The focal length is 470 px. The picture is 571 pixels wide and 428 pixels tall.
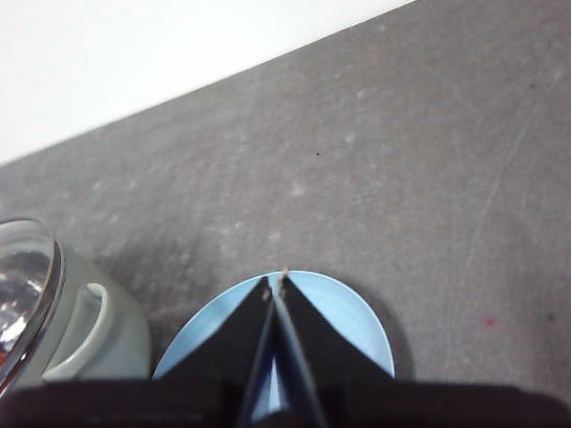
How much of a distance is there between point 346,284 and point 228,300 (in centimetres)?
10.5

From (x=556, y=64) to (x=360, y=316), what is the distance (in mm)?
325

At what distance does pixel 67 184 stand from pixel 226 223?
0.392 m

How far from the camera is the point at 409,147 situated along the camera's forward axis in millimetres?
479

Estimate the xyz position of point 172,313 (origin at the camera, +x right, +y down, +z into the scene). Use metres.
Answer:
(-0.111, 0.097, 0.465)

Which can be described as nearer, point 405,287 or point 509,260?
point 509,260

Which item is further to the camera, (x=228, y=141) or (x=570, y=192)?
(x=228, y=141)

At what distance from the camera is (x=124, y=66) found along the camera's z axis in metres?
0.803

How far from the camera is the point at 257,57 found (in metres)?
0.774

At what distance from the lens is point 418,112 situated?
1.675 feet

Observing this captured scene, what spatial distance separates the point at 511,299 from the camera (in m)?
0.334

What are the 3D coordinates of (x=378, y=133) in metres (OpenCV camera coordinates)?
(0.101, -0.088, 0.516)

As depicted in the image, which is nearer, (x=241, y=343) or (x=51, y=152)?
(x=241, y=343)

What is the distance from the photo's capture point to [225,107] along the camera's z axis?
2.353 feet

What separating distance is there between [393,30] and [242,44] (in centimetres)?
24.4

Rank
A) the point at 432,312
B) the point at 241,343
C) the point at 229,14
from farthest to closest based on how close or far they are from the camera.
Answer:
1. the point at 229,14
2. the point at 432,312
3. the point at 241,343

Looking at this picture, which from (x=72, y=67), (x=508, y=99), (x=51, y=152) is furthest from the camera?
(x=51, y=152)

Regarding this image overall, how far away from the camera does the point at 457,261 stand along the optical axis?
371 mm

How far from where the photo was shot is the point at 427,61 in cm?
56.6

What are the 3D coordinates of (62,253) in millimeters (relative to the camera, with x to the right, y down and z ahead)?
(-173, 31, 367)

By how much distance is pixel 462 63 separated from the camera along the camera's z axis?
1.751 ft

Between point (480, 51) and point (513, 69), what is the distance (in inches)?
2.26

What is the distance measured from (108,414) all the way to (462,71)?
54.7 cm
